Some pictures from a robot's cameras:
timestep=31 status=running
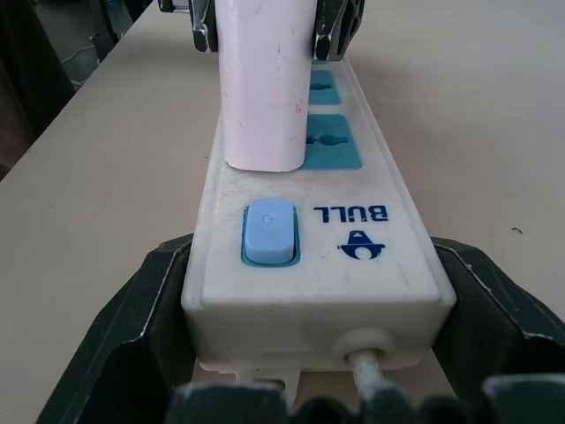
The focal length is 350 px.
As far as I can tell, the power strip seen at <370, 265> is 73 mm from the camera.
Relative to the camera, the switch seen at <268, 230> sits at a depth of 75 mm.
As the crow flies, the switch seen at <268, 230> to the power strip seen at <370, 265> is 23 mm.
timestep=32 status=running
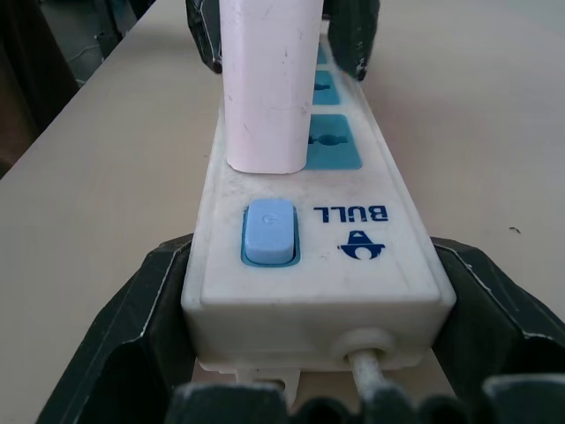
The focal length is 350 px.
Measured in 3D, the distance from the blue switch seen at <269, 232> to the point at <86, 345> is 39 mm.
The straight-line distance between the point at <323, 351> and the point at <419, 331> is 20 mm.
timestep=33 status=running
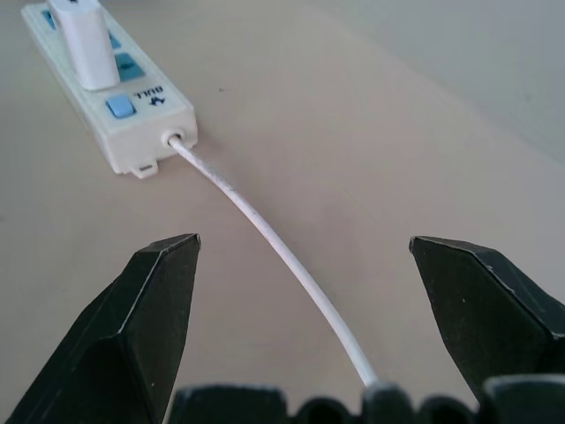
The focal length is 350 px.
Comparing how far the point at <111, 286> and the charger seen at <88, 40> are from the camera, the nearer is the point at <111, 286>.
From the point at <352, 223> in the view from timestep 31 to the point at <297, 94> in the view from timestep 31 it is 34 mm.
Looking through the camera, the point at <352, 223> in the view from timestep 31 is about 82 mm away.
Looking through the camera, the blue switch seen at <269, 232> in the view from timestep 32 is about 74 mm away.
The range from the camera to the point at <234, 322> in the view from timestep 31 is 69 mm.
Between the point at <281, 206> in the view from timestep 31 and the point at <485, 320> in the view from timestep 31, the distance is 46 mm.
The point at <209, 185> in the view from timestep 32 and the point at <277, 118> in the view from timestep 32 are 24 mm apart.
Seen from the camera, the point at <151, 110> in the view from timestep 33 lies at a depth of 218 mm.
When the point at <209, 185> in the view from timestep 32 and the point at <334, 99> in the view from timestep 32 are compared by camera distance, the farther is the point at <334, 99> in the view from timestep 32.
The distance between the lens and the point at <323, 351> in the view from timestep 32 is 75 mm.
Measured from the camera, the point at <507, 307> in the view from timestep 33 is 65 mm away.
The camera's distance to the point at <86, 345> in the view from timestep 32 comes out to 58 mm.
